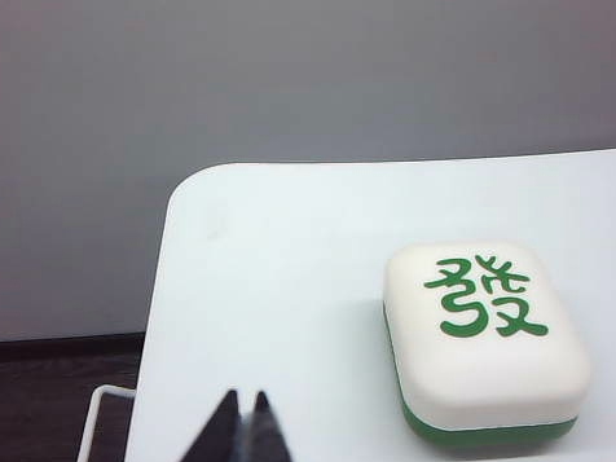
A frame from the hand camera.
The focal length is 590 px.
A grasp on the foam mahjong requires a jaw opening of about 8.4 cm.
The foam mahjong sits 26.4 cm from the camera.
